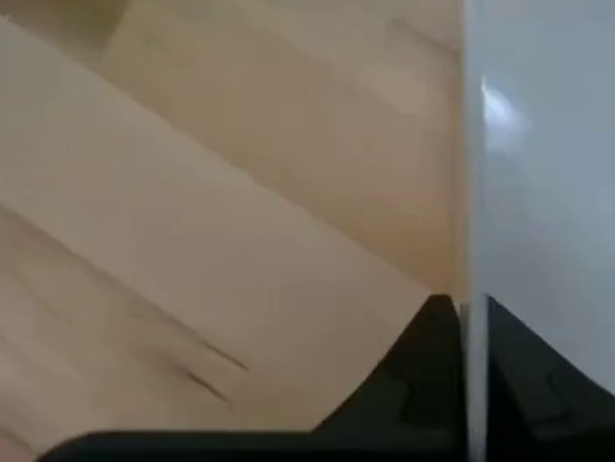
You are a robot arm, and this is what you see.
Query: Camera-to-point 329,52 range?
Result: It's roughly 14.9 cm from the lens.
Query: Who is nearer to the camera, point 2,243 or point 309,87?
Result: Point 309,87 sits closer.
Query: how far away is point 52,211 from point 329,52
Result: Looks like 9.0 cm.
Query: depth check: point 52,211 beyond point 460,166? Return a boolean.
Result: true
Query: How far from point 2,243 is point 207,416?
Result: 7.7 cm or so.
